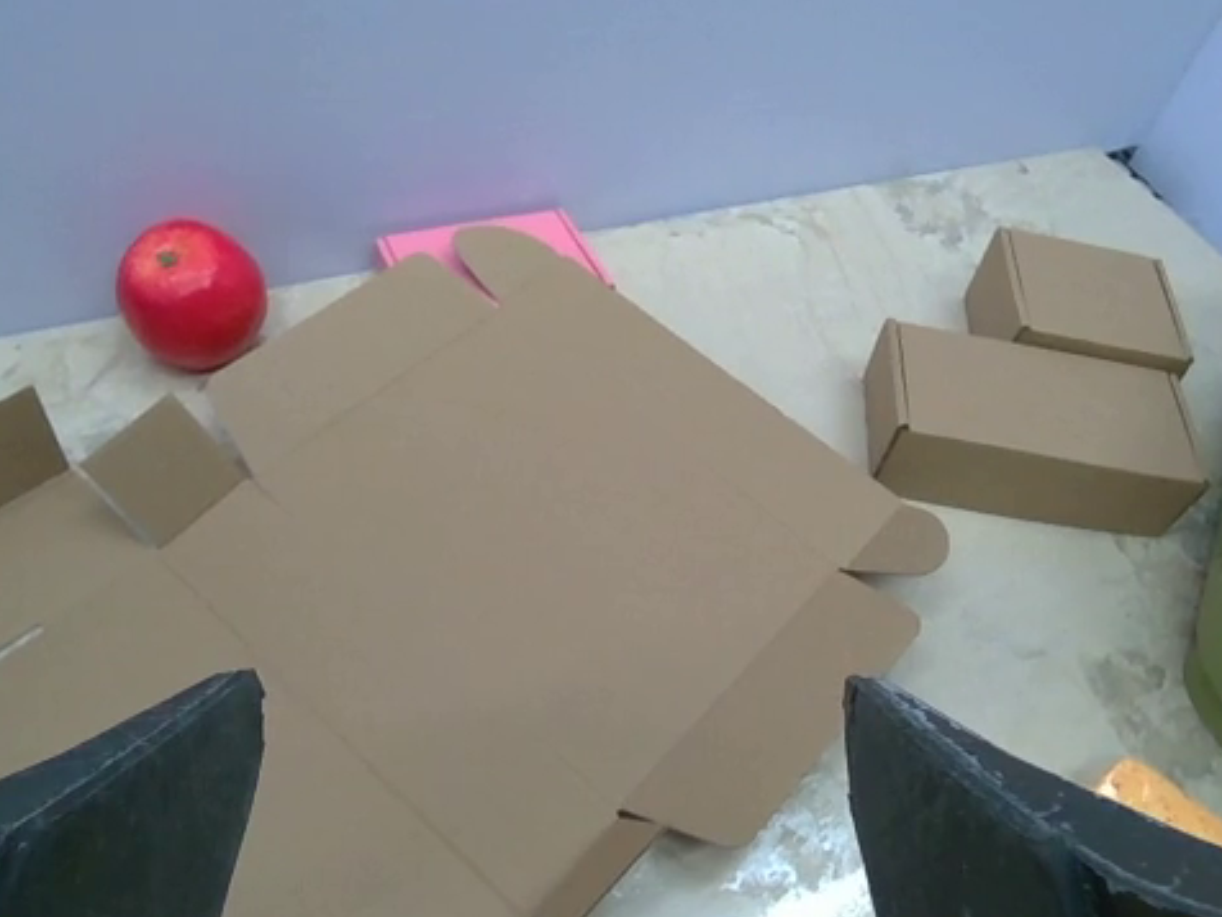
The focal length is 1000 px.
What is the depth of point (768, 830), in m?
0.455
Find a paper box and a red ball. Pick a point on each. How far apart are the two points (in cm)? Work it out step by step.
Paper box: at (994, 427), depth ≈ 55.9 cm
Red ball: at (191, 291), depth ≈ 52.3 cm
Gap in the image plane ≈ 44.1 cm
Depth gap = 55.9 − 52.3 = 3.6 cm
Straight-line distance = √(gap in the image plane² + depth gap²) = √(44.1² + 3.6²) = 44.2 cm
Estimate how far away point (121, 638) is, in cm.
46.3
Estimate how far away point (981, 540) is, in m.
0.577
